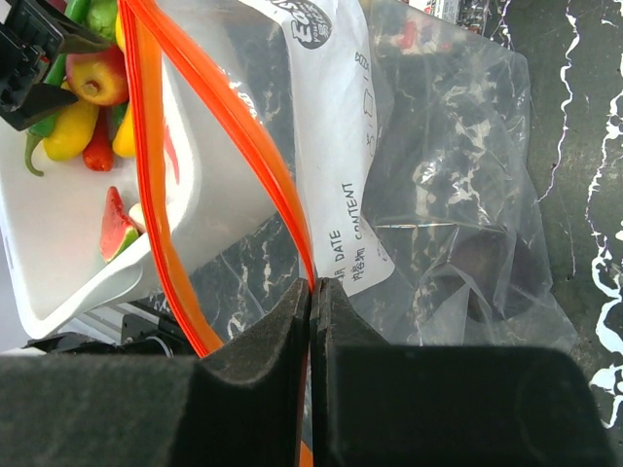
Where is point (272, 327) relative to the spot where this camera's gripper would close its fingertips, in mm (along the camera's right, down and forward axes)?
(-10, 3, -50)

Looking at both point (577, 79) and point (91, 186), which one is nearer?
point (577, 79)

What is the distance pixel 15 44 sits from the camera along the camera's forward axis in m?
0.389

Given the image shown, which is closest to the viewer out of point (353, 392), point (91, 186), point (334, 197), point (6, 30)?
point (353, 392)

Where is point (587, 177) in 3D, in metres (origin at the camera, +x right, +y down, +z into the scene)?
(0.187, -0.038, 0.274)

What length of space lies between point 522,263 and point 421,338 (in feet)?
0.332

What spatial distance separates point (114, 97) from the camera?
50.2 centimetres

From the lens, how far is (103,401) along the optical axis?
3.3 centimetres

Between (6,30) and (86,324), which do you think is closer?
(6,30)

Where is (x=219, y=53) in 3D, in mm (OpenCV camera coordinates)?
(-46, -91, 217)

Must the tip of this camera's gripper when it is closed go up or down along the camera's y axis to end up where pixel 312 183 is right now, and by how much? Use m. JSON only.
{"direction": "up", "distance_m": 0.037}

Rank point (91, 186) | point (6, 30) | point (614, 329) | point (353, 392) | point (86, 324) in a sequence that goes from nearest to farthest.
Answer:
1. point (353, 392)
2. point (614, 329)
3. point (6, 30)
4. point (91, 186)
5. point (86, 324)

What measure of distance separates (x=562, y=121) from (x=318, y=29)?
20.9 cm

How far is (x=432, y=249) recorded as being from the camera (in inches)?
13.37

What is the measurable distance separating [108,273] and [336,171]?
0.886 ft

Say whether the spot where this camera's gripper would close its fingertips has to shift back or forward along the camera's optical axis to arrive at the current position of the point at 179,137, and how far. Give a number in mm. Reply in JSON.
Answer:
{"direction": "forward", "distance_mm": 148}

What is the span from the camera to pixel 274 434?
0.068 meters

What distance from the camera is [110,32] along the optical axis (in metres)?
0.515

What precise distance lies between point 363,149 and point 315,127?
23 millimetres

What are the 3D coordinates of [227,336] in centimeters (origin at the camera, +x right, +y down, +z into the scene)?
(-9.5, 11.7, 48.5)

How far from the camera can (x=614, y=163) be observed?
0.265 m

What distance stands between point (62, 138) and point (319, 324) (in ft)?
1.781

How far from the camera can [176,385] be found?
1.47 inches

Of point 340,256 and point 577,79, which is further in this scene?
point 577,79

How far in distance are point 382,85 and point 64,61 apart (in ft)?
1.191

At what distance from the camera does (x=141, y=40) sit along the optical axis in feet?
0.444

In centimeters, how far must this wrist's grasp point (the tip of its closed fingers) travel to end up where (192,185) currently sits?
17.3
